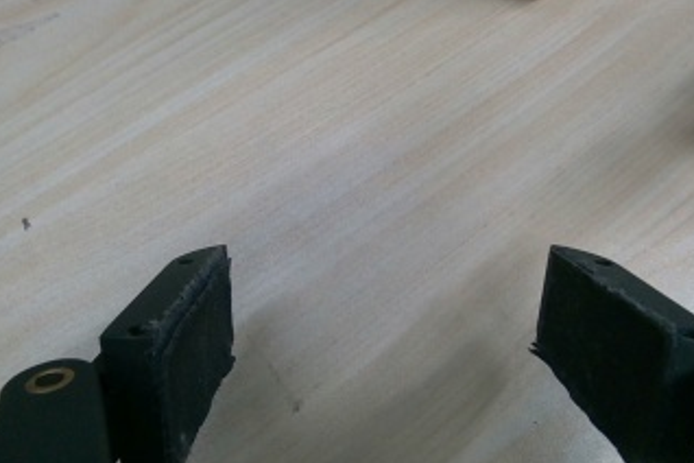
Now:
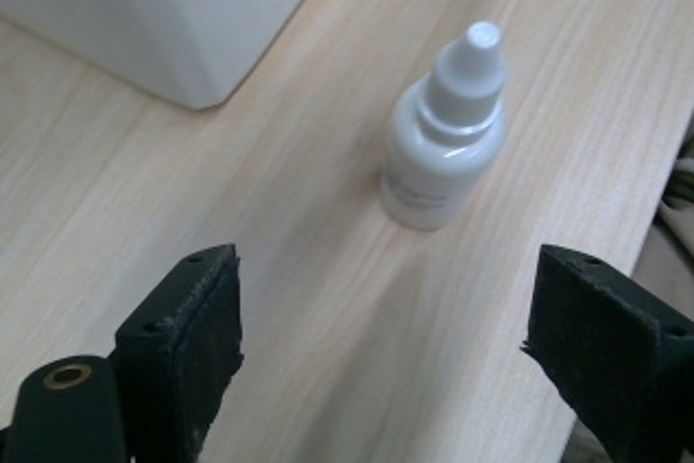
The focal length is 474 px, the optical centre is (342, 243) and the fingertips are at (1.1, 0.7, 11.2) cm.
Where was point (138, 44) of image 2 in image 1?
out of view
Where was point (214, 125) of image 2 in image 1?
[522, 13]
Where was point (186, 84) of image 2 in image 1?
out of view
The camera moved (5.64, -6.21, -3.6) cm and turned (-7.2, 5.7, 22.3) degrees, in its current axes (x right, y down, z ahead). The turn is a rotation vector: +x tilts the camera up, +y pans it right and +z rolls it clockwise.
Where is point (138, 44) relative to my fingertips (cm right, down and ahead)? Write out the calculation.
Same point in image 1: out of view, so can't triangulate
Depth by eye ≈ 14.6 cm
Right of the camera = (x - centre x) * depth / focal length = (138 - 342) * 14.6 / 474 = -6.3 cm
Down from the camera = (y - centre y) * depth / focal length = (44 - 243) * 14.6 / 474 = -6.1 cm
Offset = (right, down, depth) - fingertips = (-6.3, -6.1, 14.6) - (1.1, 0.7, 11.2) = (-7.4, -6.8, 3.4) cm
Is that point where the fingertips would close? no
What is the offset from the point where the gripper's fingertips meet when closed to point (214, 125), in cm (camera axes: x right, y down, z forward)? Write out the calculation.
Same point in image 1: (522, 13)
Lens distortion: small
Corrected for the turn = (522, 13) rotated by (7.2, -5.7, -22.3) degrees = (366, -105)
Parallax in y = -105 - 125 = -230 px
Pixels from centre = -105 - 243 = -348 px
Depth = (focal length * move down - pixels from centre * move ahead) / parallax = (474 * (-6.21) - (-348) * (-3.6)) / (-230) = (-2943.54 - 1252.8) / (-230) = -4196.34 / (-230) = 18.2 cm
Right of the camera = (x - centre x) * depth / focal length = (214 - 342) * 18.2 / 474 = -4.9 cm
Down from the camera = (y - centre y) * depth / focal length = (125 - 243) * 18.2 / 474 = -4.5 cm
Offset = (right, down, depth) - fingertips = (-4.9, -4.5, 18.2) - (1.1, 0.7, 11.2) = (-6.0, -5.2, 7.0) cm
Is that point where the fingertips would close? no
